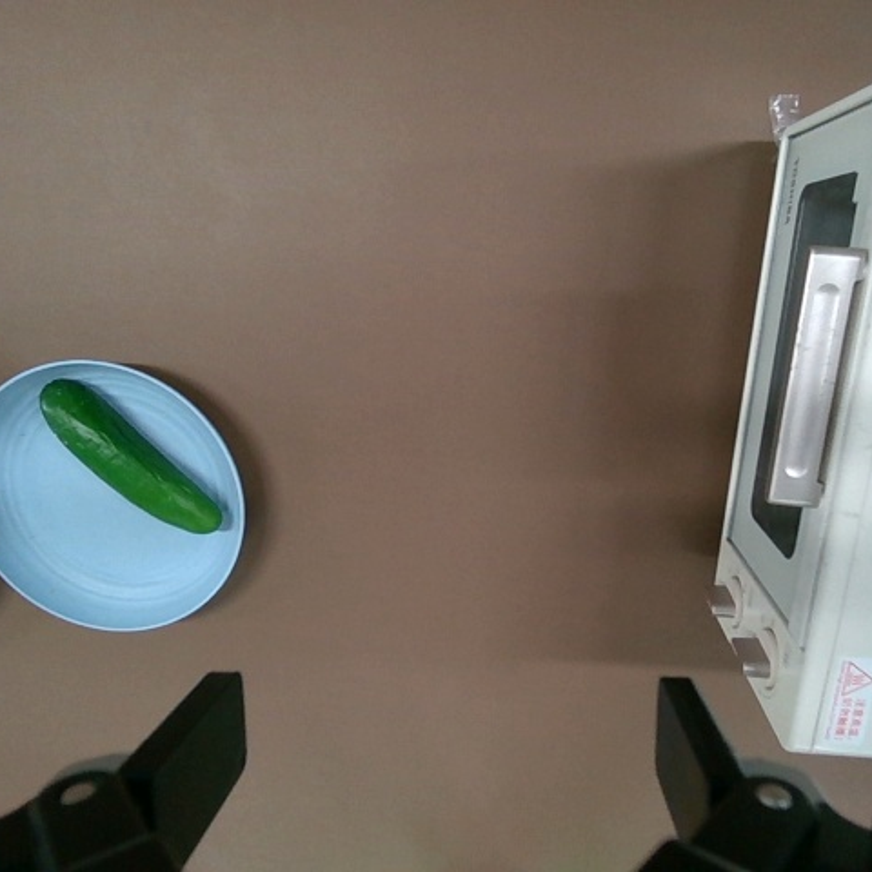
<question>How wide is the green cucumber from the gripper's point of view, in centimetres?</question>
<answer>around 4.3 cm</answer>
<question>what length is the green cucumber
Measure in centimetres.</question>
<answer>around 15.8 cm</answer>
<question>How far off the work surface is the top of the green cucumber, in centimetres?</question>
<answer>around 4.3 cm</answer>
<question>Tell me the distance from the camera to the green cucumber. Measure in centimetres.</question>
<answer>around 52.1 cm</answer>
